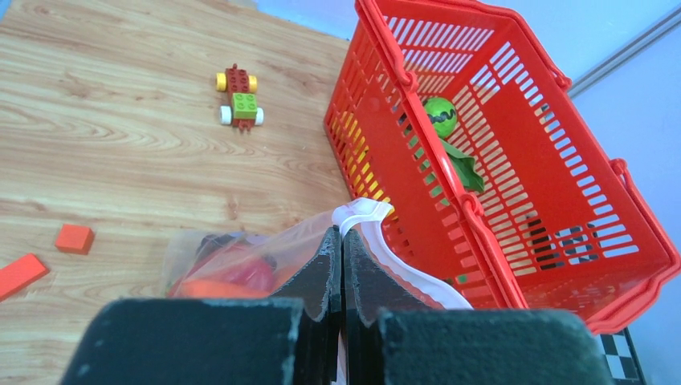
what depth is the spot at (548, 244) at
21.9 inches
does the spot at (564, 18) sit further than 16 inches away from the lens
Yep
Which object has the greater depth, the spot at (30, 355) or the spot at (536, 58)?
The spot at (536, 58)
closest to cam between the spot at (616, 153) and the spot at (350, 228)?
The spot at (350, 228)
